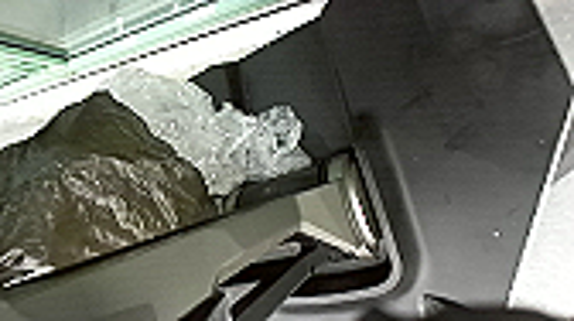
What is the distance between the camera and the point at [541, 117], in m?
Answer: 0.334m
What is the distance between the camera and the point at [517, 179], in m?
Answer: 0.343m
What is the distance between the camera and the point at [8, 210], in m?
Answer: 0.284m
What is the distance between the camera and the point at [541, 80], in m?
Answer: 0.333m
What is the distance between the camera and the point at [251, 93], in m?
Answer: 0.534m
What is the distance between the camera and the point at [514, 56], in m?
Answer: 0.345m
